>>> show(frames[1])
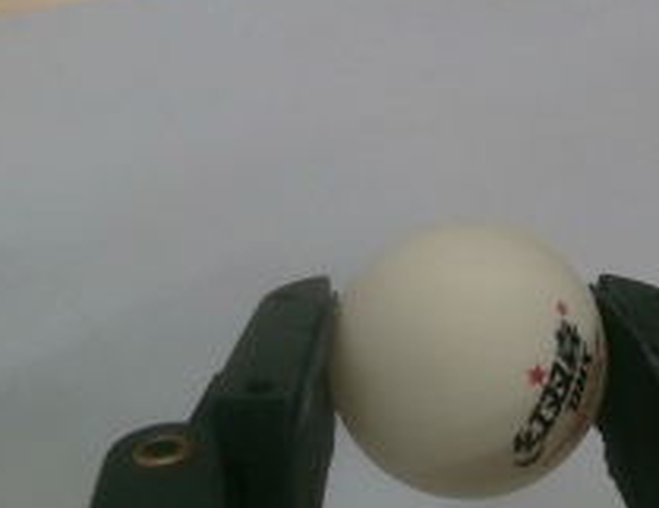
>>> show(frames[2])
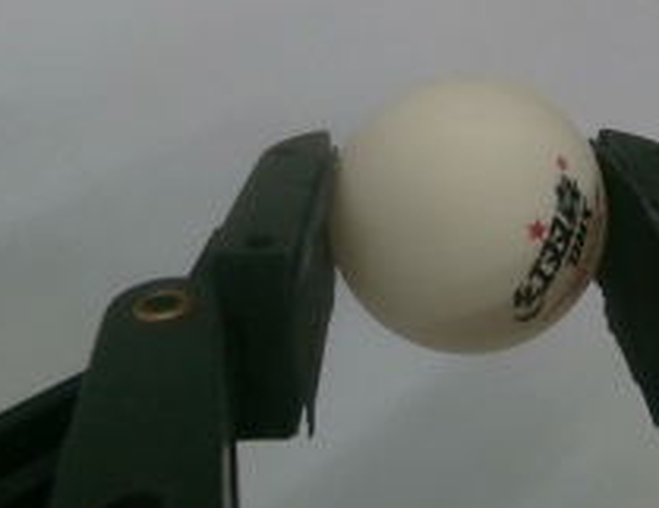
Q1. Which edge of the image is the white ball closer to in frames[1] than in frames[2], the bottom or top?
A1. bottom

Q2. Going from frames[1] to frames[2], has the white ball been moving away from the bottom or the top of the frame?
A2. the bottom

